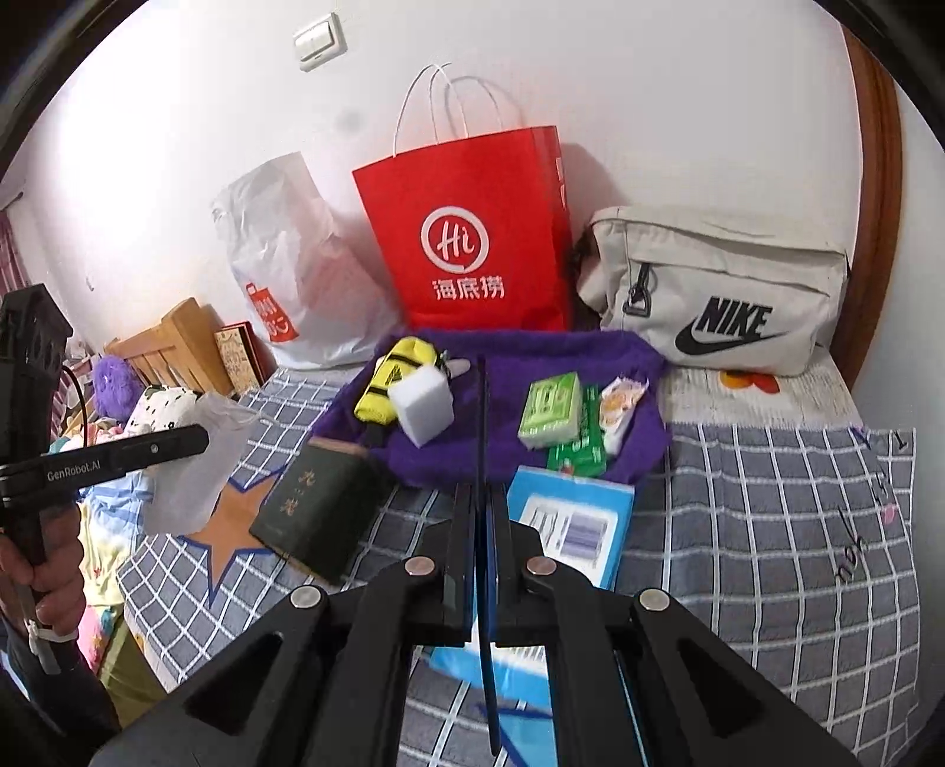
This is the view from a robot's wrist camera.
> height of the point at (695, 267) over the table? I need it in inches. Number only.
4.9
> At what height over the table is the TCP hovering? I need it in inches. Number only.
6.5
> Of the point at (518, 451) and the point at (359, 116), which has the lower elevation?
point at (518, 451)
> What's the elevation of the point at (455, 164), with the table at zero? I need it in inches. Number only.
9.7
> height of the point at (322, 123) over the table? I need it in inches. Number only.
14.6
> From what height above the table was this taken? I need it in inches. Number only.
10.9
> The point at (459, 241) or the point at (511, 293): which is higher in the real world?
point at (459, 241)
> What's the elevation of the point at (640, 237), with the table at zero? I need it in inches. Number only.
5.8
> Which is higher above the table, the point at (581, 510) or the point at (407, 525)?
point at (581, 510)
